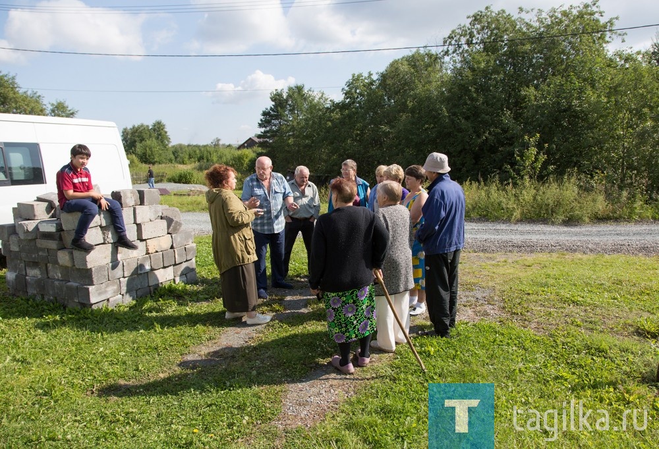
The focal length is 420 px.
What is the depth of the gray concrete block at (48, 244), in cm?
538.7
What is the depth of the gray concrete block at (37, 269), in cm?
578.5
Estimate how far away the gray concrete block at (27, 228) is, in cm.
549.2
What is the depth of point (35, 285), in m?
5.793
